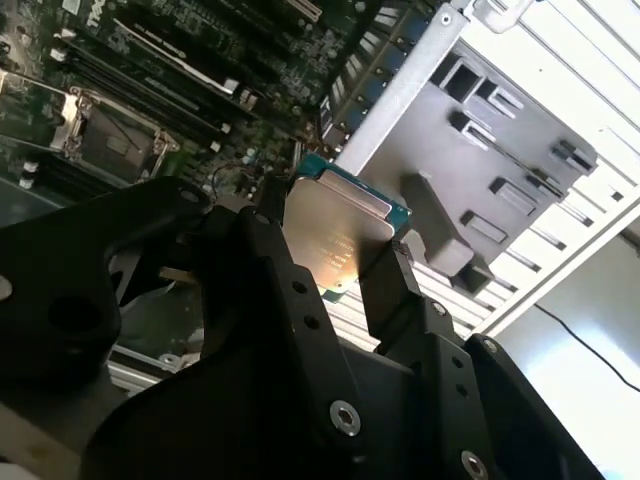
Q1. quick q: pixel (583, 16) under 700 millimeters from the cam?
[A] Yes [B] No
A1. [A] Yes

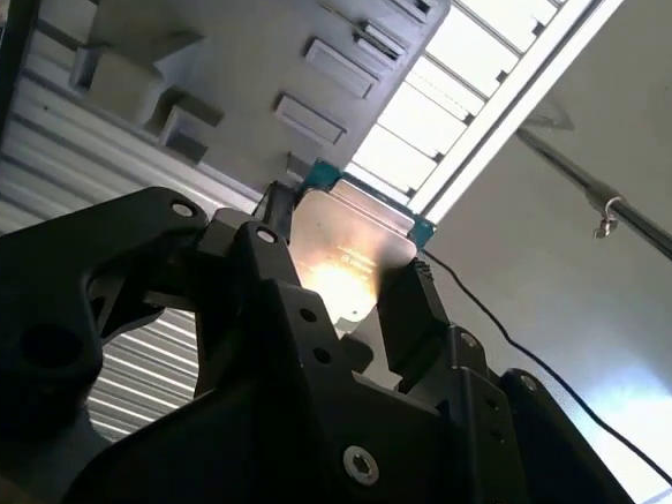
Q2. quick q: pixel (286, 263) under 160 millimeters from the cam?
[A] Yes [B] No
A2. [A] Yes

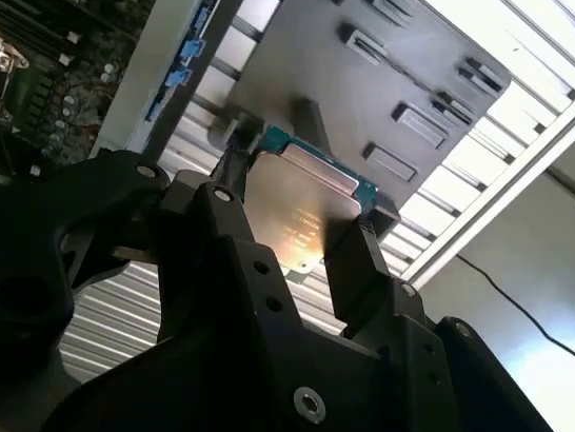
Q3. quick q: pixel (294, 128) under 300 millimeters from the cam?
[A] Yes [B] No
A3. [B] No

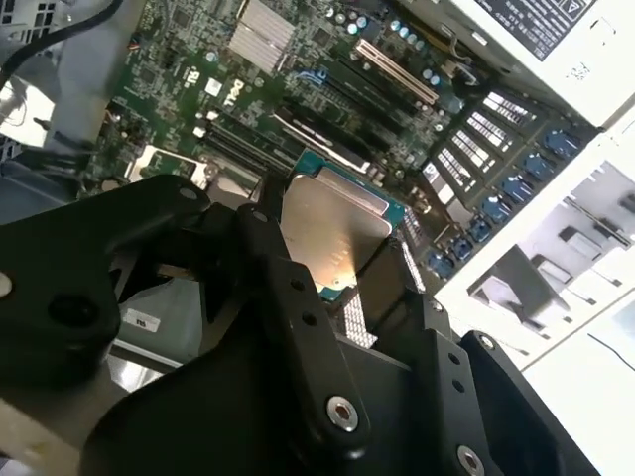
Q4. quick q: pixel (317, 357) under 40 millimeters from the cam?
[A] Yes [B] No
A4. [B] No

